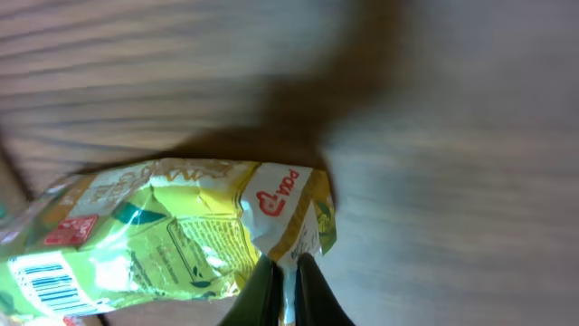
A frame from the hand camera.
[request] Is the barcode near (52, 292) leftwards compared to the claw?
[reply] Yep
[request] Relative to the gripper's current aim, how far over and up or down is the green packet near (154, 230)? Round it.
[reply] Left: 2 inches, up: 0 inches
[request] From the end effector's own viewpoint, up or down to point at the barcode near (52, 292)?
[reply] Down
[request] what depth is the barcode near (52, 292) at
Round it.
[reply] 4 inches
